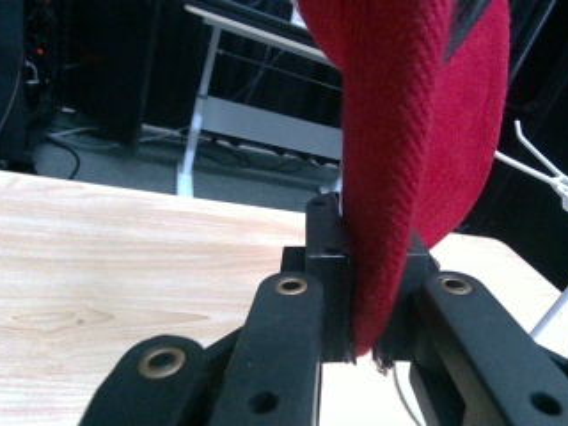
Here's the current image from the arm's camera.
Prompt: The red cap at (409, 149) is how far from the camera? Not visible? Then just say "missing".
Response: The camera sees the red cap at (409, 149) at a depth of 6.5 centimetres.

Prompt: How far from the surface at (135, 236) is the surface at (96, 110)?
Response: The distance from the surface at (96, 110) to the surface at (135, 236) is 150.5 centimetres.

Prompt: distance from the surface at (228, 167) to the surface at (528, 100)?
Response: The segment joining the surface at (228, 167) and the surface at (528, 100) has a length of 137.2 centimetres.

